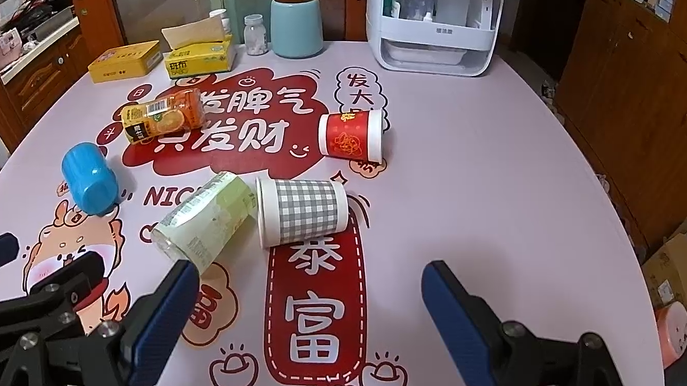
If the rule is 'grab the teal canister unless it is closer to the camera than the gray checked paper cup', should the teal canister be grabbed?
Yes.
Scanning the photo from top to bottom, do you reach the teal canister before the gray checked paper cup?
Yes.
To put the tissue box @ (133, 60) dead centre, is aiming the camera a bit more to the right the correct fix?
No.
Suppose the teal canister and the gray checked paper cup were aligned directly in front of the lens, one behind the other. Which would be hidden, the gray checked paper cup or the teal canister?
The teal canister.
